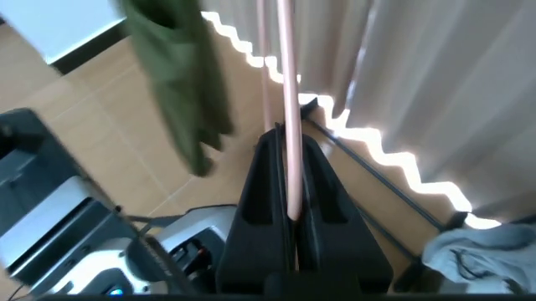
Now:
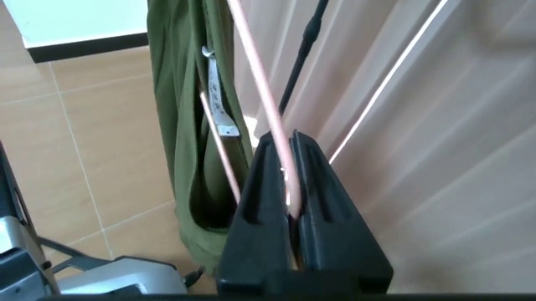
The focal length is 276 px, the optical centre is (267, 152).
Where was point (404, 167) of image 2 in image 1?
[436, 35]
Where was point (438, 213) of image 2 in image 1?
[488, 71]
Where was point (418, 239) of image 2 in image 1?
[472, 109]
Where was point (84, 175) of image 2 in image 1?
[138, 157]
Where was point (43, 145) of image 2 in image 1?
[96, 143]
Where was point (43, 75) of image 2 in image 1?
[73, 84]
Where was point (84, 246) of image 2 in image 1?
[160, 213]
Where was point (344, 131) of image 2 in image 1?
[362, 24]
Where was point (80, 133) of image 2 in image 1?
[122, 123]
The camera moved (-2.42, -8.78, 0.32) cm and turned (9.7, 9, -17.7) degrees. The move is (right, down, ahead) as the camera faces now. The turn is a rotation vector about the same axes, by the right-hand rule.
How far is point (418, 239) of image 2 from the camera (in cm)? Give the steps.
Match in image 1: (472, 109)
Lens distortion: small
Corrected for the turn = (472, 109) rotated by (-9.7, -9, 17.7) degrees = (409, 209)
Parallax in y = 209 − 239 = -30 px
Pixels from centre = 209 − 152 = 57 px
Depth = (focal length × move down − pixels from centre × move ahead) / parallax = (276 × (-8.78) − 57 × 0.32) / (-30) = (-2423.28 − 18.24) / (-30) = -2441.52 / (-30) = 81.4 cm
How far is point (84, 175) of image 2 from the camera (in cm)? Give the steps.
Match in image 1: (138, 157)
Lens distortion: small
Corrected for the turn = (138, 157) rotated by (-9.7, -9, 17.7) degrees = (78, 155)
Parallax in y = 155 − 175 = -20 px
Pixels from centre = 155 − 152 = 3 px
Depth = (focal length × move down − pixels from centre × move ahead) / parallax = (276 × (-8.78) − 3 × 0.32) / (-20) = (-2423.28 − 0.96) / (-20) = -2424.24 / (-20) = 121.2 cm
